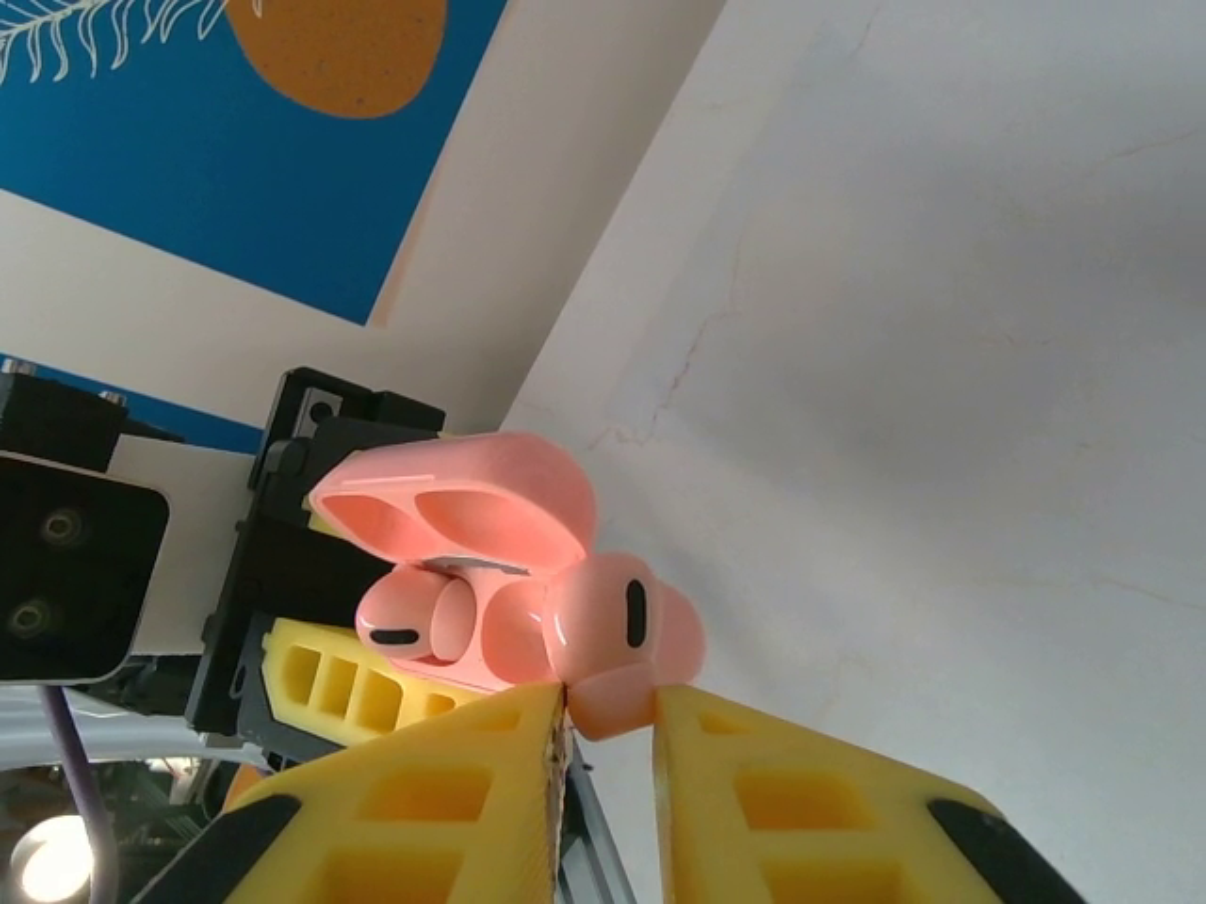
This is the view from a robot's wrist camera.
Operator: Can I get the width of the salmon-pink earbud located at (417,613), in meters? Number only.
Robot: 0.014
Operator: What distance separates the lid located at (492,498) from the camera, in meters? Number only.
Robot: 0.103
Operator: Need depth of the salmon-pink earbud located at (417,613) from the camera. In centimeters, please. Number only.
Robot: 12.1
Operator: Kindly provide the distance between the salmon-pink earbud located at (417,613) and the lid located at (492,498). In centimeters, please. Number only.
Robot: 3.1
